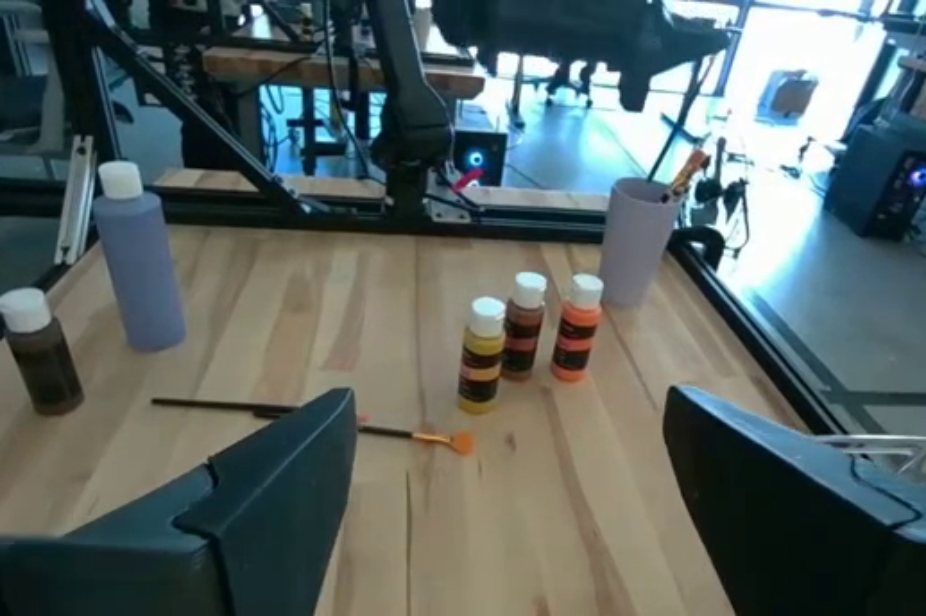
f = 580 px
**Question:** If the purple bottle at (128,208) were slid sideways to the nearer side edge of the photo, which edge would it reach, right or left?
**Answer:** left

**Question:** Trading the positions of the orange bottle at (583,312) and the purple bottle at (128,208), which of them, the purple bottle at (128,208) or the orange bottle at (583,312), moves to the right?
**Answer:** the purple bottle

